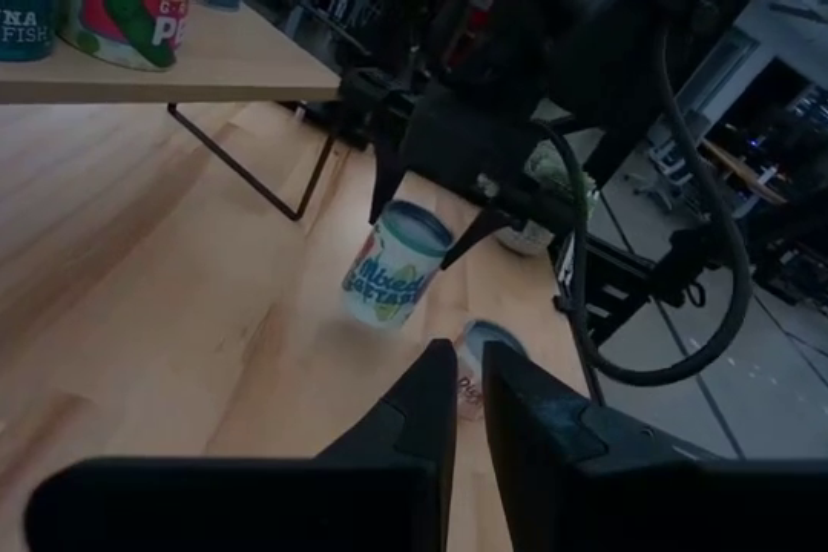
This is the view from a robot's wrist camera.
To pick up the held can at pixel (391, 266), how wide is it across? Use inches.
Somewhere near 2.2 inches.

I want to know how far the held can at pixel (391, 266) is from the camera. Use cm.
Roughly 36.6 centimeters from the viewpoint.

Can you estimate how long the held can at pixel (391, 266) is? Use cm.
10.3 centimeters.

